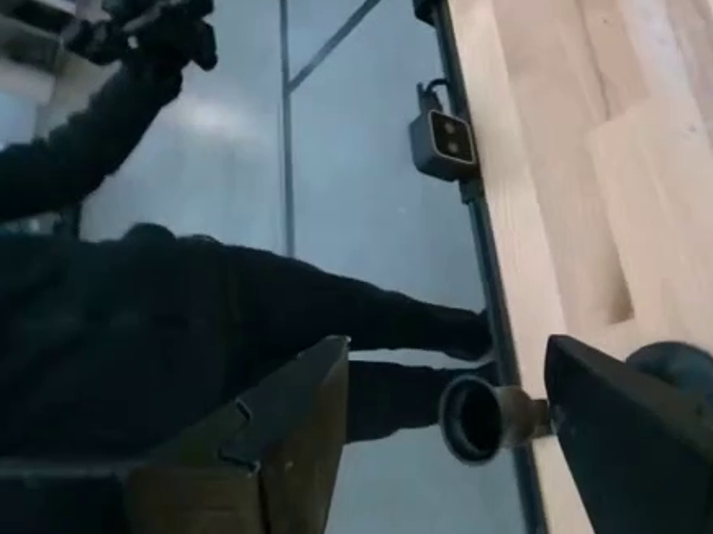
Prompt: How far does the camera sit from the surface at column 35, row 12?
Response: Around 16.1 feet

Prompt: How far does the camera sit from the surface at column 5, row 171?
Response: Around 2.2 feet

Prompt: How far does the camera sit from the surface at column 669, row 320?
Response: Around 1.0 feet

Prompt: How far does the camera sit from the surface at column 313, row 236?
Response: Around 7.8 feet

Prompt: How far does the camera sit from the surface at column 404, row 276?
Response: Around 6.1 feet

